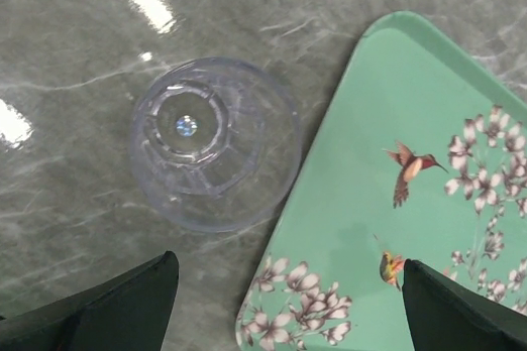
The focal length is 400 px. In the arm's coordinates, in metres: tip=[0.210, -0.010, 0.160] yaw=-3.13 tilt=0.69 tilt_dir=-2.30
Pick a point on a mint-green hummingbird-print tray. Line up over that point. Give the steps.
Mint-green hummingbird-print tray: pixel (320, 307)
Going straight down, the gripper lands at: (190, 171)
Error right in the picture ≈ 0.105 m
Error up in the picture ≈ -0.143 m
Picture right, in the arm's axes = (cos(yaw), sin(yaw)) = (cos(-3.13), sin(-3.13)) = (-1.000, -0.012)
Picture up, in the arm's axes = (-sin(yaw), cos(yaw)) = (0.012, -1.000)
Move = error right × picture right + error up × picture up = 0.105 × (-1.000, -0.012) + (-0.143) × (0.012, -1.000) = (-0.107, 0.142) m
Goal = tip + move = (0.210, -0.010) + (-0.107, 0.142) = (0.103, 0.132) m
Length of the move = √((-0.107)² + 0.142²) = 0.178 m
Already lined up (within 0.02 m)? 0.178 ≥ 0.02, so no
